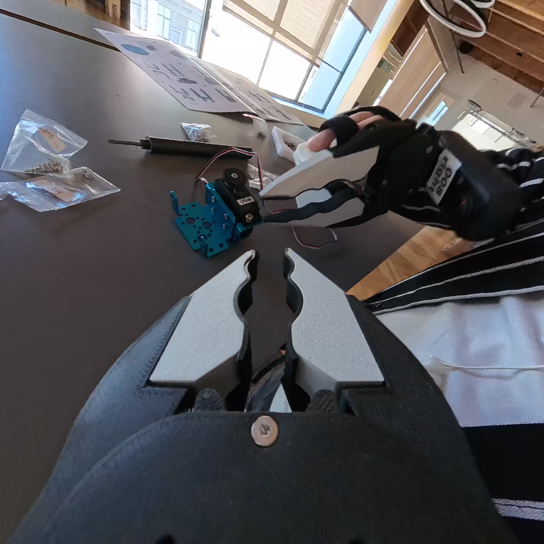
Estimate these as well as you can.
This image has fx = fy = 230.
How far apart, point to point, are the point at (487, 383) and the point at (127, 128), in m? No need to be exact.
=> 0.40 metres
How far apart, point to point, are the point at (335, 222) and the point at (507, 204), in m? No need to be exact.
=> 0.12 metres
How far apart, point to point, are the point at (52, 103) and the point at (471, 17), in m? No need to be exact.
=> 8.20 metres
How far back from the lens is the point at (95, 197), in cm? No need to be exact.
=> 19 centimetres
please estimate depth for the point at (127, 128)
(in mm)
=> 270 millimetres
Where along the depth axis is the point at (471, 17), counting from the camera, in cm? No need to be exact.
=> 480 centimetres
